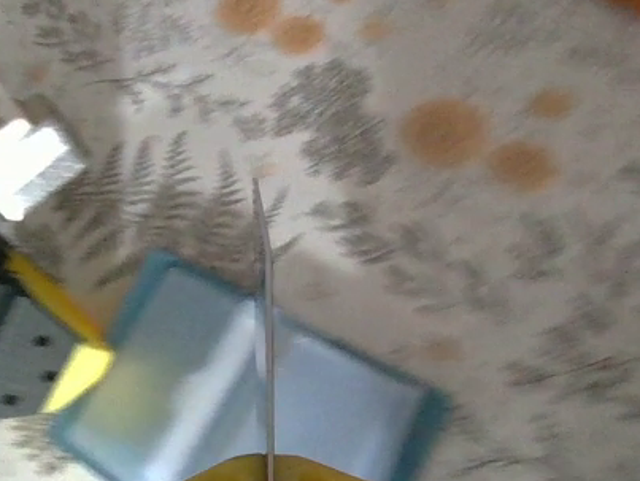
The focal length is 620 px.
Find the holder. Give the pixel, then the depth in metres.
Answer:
(337,405), 0.264 metres

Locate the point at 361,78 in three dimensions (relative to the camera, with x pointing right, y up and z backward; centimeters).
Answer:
(2.2, 8.7, -33.9)

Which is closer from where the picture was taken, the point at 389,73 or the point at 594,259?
the point at 594,259

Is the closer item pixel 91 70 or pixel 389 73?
pixel 389 73

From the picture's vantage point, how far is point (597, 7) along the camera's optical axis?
334 mm

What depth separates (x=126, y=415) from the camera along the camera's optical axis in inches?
10.75

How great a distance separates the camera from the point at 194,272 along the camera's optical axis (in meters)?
0.294

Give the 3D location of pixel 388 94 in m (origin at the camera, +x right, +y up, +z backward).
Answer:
(0.035, 0.077, -0.332)

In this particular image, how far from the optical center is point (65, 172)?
230 millimetres

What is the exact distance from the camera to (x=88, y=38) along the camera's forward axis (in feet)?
1.268

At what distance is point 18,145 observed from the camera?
214 millimetres

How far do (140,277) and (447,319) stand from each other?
0.147 meters

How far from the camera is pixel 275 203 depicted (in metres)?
0.315

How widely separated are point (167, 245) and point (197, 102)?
3.51 inches

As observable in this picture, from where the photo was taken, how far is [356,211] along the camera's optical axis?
12.07 inches

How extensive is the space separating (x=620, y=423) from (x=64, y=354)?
22.5 cm

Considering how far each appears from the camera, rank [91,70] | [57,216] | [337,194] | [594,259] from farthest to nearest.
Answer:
[91,70], [57,216], [337,194], [594,259]

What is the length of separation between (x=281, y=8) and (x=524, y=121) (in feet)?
0.512
